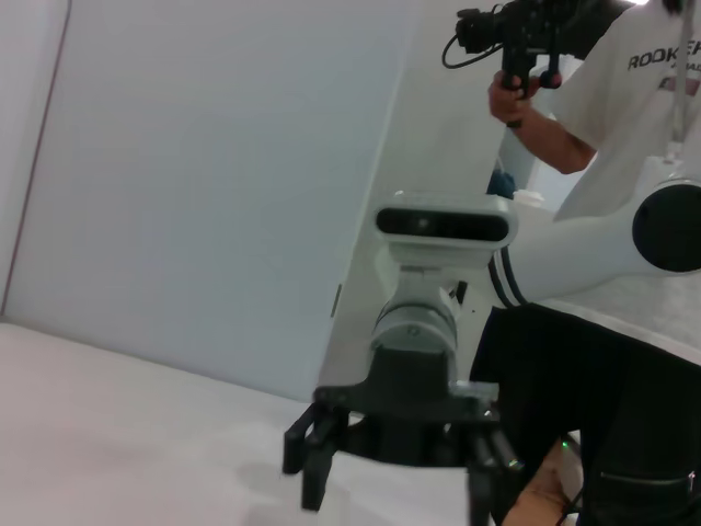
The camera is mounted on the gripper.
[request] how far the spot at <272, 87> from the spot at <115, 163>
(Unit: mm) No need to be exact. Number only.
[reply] 203
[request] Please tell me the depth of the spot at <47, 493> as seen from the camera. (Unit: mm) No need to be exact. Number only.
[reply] 466
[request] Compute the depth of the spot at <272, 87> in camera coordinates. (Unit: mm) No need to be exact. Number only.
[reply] 765
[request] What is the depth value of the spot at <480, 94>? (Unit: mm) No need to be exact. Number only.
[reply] 1670
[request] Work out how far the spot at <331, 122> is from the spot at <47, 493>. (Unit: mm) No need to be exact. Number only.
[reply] 486
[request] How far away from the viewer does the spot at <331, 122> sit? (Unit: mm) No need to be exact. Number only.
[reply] 773
